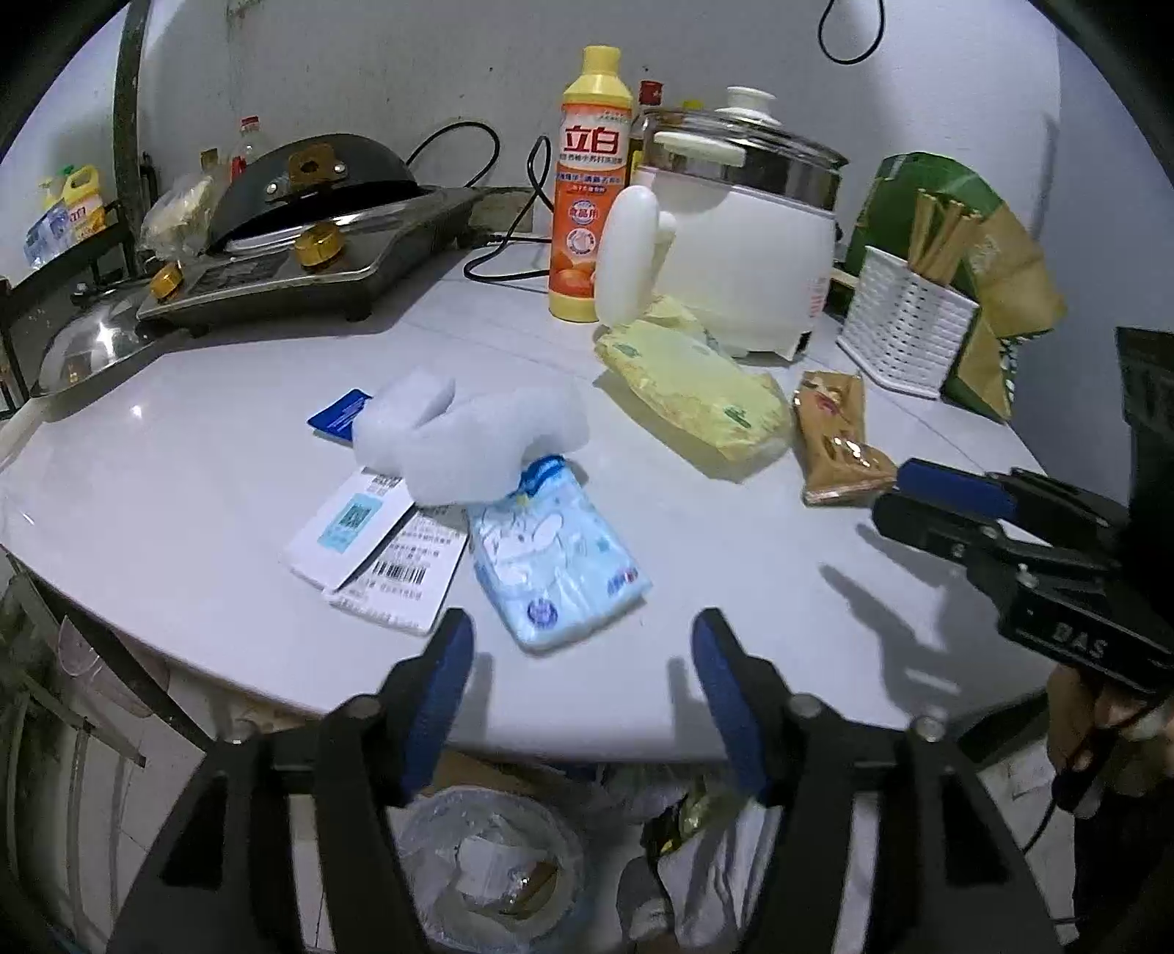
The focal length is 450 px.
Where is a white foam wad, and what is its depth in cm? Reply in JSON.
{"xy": [469, 437], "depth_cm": 16.4}
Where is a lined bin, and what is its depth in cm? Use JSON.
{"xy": [491, 874], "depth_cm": 47.5}
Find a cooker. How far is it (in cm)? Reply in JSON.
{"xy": [740, 257], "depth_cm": 26.0}
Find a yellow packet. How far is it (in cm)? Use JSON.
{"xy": [696, 394], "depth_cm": 22.2}
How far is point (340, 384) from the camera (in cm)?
27.0
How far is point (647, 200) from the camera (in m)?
0.236
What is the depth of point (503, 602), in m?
0.152
